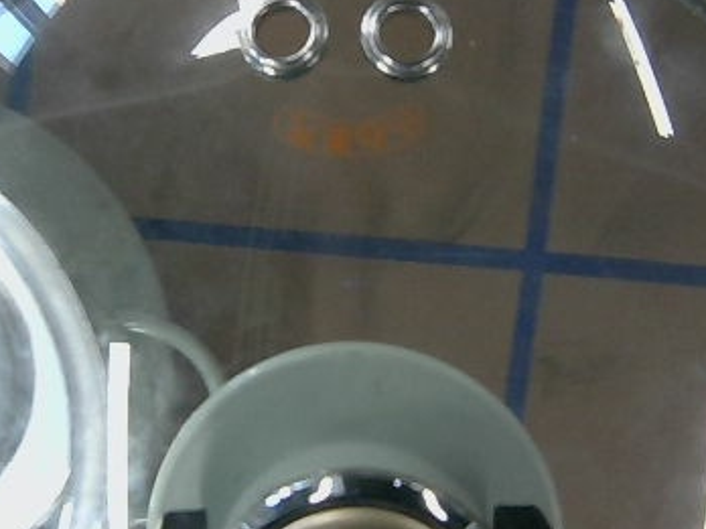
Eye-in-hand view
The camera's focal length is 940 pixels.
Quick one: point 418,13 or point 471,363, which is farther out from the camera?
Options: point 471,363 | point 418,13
point 471,363
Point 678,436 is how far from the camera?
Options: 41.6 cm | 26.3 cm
41.6 cm
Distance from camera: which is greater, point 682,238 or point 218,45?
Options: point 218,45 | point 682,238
point 682,238
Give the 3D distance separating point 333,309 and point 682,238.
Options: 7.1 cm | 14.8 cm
14.8 cm
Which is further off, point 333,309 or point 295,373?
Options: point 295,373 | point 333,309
point 333,309
